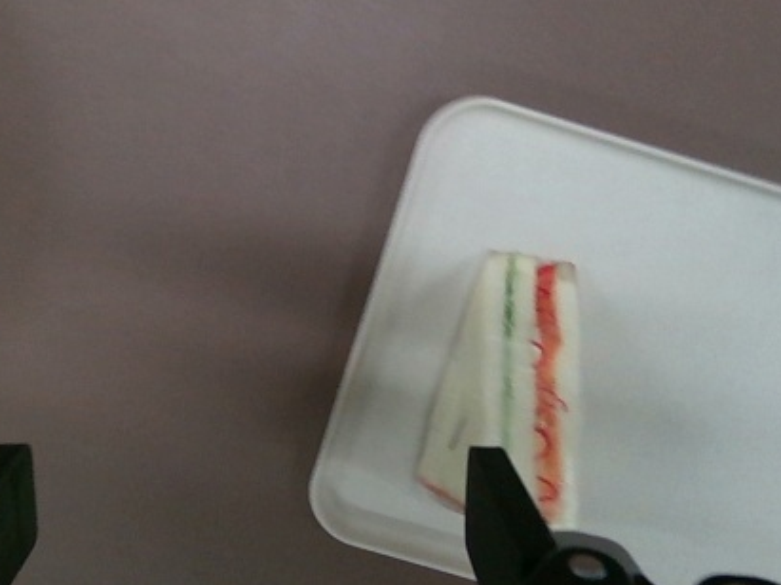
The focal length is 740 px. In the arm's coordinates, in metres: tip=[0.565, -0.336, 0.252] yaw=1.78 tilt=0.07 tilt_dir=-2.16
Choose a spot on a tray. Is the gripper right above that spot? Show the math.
Tray: pixel (724, 344)
Going straight down, the gripper lands at: (308, 258)
Gap right in the picture ≈ 0.232 m
Gap up in the picture ≈ -0.048 m
Picture right, in the arm's axes = (cos(yaw), sin(yaw)) = (cos(1.78), sin(1.78)) = (-0.208, 0.978)
Picture up, in the arm's axes = (-sin(yaw), cos(yaw)) = (-0.978, -0.208)
Move = gap right * picture right + gap up * picture up = 0.232 * (-0.208, 0.978) + (-0.048) * (-0.978, -0.208) = (-0.001, 0.237) m
New position = tip + move = (0.565, -0.336) + (-0.001, 0.237) = (0.564, -0.099) m
Length of the move = sqrt((-0.001)^2 + 0.237^2) = 0.237 m
Lined up (within 0.02 m)? 0.237 >= 0.02, so no
